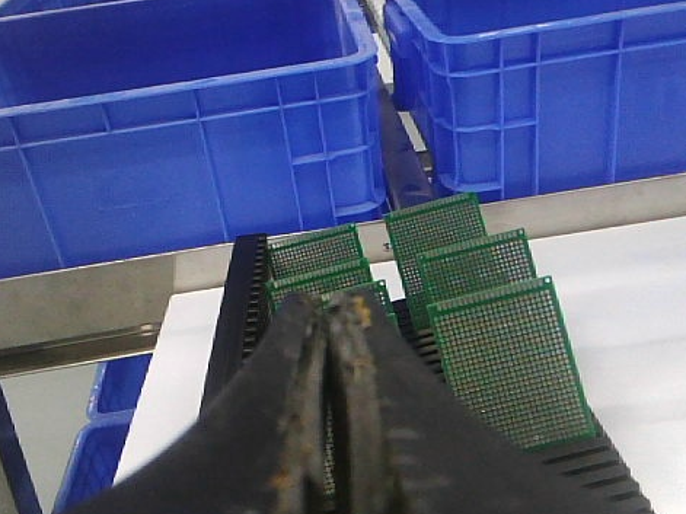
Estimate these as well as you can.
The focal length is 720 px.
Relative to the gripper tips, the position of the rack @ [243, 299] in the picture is higher.
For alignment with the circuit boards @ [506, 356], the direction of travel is right.
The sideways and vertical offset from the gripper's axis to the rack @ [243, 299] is 4 cm left and 13 cm down.
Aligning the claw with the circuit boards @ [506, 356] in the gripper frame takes 9 cm right and 12 cm down.
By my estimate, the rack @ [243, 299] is 40 cm from the camera.
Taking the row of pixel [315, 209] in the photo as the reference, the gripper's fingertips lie below it.
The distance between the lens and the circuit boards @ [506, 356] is 34 cm.
